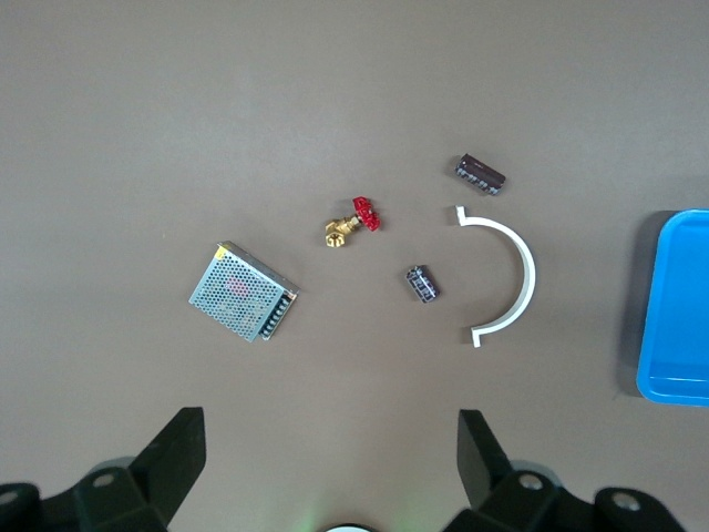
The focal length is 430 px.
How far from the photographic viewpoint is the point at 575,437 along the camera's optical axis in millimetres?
634

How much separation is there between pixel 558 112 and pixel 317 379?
1.647 feet

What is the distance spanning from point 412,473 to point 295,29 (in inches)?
26.30

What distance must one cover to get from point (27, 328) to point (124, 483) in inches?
29.69

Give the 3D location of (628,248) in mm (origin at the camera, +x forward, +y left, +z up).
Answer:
(575, -366, 30)

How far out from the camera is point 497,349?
2.032ft

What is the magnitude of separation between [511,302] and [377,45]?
0.39m

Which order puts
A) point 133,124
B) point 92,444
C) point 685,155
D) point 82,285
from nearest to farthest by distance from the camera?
point 685,155 → point 133,124 → point 82,285 → point 92,444

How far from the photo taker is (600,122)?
549 millimetres

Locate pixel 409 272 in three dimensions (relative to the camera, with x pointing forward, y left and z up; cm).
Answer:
(60.8, -7.3, -0.2)

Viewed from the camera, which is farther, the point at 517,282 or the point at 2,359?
the point at 2,359

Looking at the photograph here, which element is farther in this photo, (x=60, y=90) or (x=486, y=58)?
(x=60, y=90)

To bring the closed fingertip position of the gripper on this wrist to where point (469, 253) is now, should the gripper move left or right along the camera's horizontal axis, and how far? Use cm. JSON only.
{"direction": "right", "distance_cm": 16.5}

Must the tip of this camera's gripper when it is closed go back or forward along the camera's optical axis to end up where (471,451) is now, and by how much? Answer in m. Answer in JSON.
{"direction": "back", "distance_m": 0.033}

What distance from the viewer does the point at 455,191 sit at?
1.912 ft

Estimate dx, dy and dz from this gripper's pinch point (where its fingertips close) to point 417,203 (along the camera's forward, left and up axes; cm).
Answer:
(42.6, -9.2, 15.5)

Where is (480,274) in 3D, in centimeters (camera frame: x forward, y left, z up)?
(60.1, -17.1, -0.5)

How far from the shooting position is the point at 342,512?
696mm

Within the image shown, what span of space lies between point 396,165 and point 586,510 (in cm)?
52.3

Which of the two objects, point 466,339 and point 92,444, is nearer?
point 466,339

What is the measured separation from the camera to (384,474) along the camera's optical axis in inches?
26.60

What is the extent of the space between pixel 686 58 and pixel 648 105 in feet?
0.21

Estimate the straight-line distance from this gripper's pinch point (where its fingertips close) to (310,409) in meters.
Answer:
0.53

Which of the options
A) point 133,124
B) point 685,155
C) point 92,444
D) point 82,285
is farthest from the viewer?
point 92,444

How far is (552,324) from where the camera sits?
0.60m

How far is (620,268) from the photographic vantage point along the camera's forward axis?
0.58m

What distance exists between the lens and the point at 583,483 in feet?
2.12
